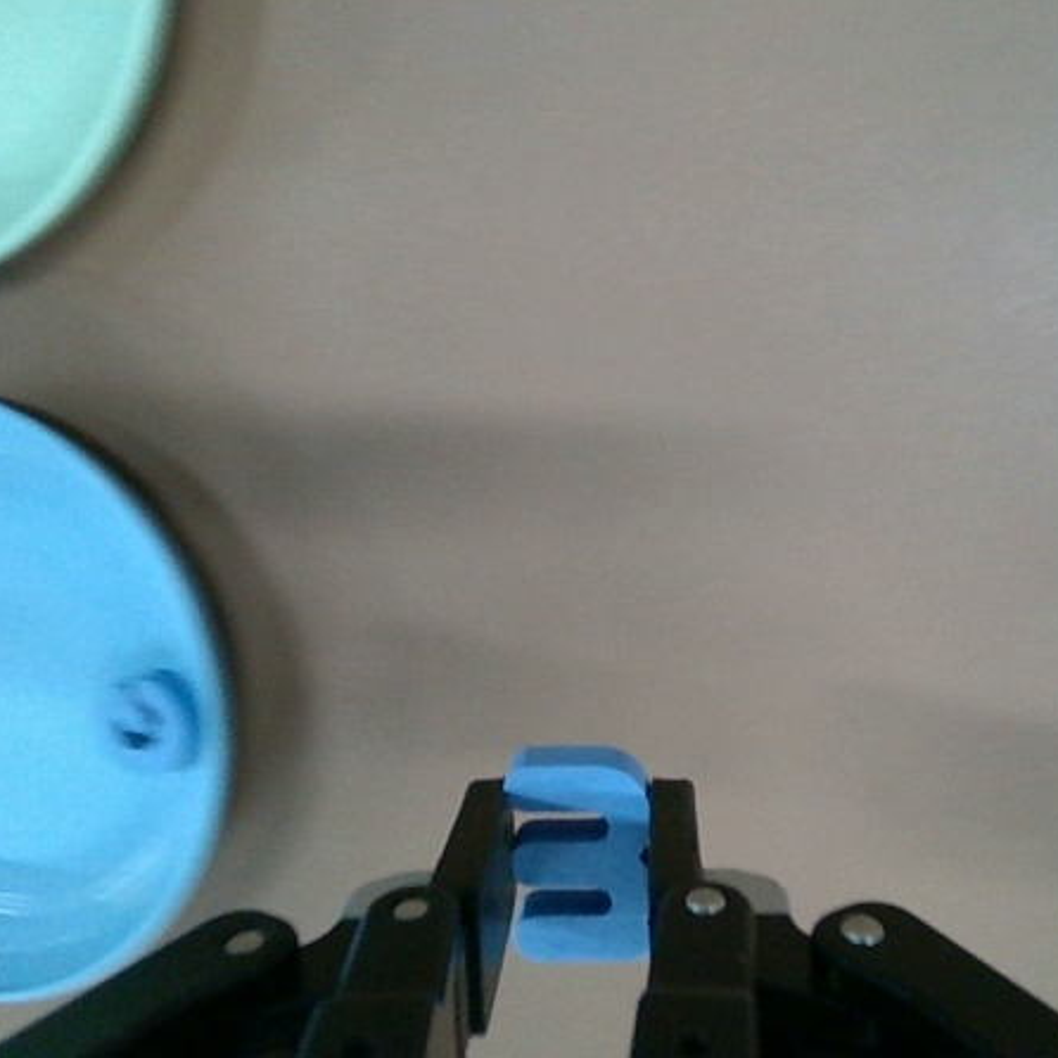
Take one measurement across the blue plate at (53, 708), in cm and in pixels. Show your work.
Physical size ≈ 17.6 cm
Edge pixels: (54, 432), (54, 992)
Size in the image = 992 - 432 = 560 px
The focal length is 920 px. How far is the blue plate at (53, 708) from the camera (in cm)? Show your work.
Depth = focal length * physical size / size in the image = 920 * 17.6 / 560 = 28.9 cm
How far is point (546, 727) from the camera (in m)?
0.27
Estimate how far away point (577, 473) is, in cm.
25.9
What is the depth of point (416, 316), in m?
0.26
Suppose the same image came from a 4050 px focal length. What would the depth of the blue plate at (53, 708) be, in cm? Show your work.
Depth = focal length * physical size / size in the image = 4050 * 17.6 / 560 = 127.3 cm
